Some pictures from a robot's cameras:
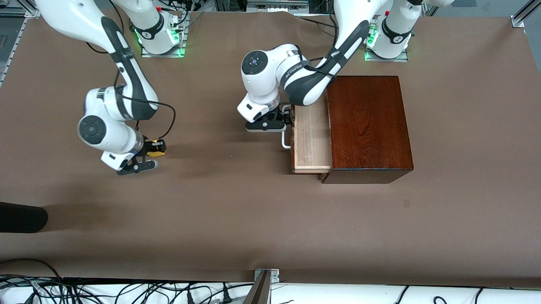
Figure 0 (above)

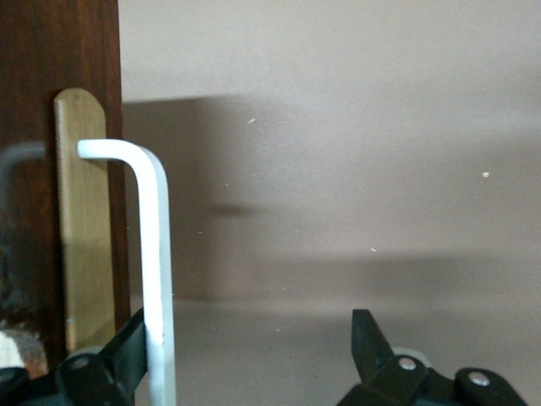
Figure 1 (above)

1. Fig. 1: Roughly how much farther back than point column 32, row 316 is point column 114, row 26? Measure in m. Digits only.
0.035
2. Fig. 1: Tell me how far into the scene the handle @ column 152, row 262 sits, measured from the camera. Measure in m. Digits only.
0.123
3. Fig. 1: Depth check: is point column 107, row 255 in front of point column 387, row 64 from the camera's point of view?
yep
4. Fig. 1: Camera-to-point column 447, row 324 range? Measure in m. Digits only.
0.256
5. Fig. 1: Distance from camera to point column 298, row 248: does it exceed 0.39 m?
nope
